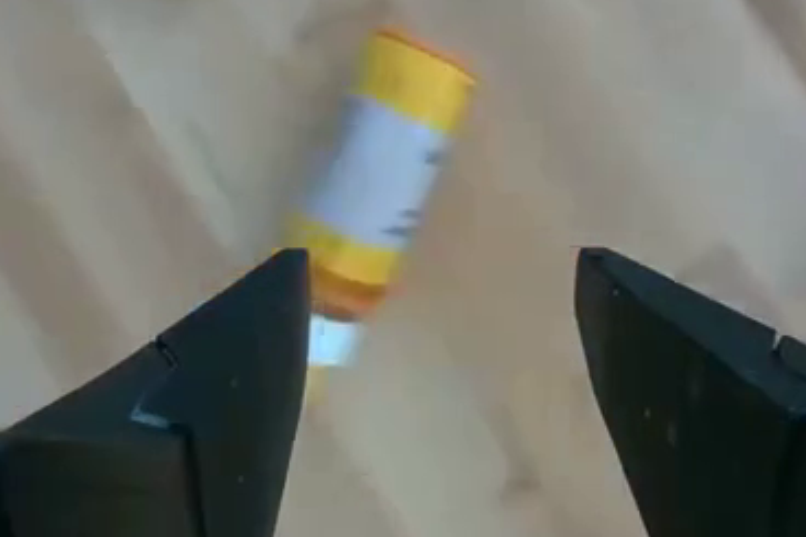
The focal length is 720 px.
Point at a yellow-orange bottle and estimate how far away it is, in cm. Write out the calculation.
Location: (406, 104)
Edge pixels: (318, 183), (416, 223)
Size in pixels = √((416 − 318)² + (223 − 183)²) = 106 px
True size ≈ 2.9 cm
Depth = focal length × true size / size in pixels = 720 × 2.9 / 106 = 19.7 cm
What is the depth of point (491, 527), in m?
0.22
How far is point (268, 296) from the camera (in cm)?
8.6
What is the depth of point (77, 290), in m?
0.24
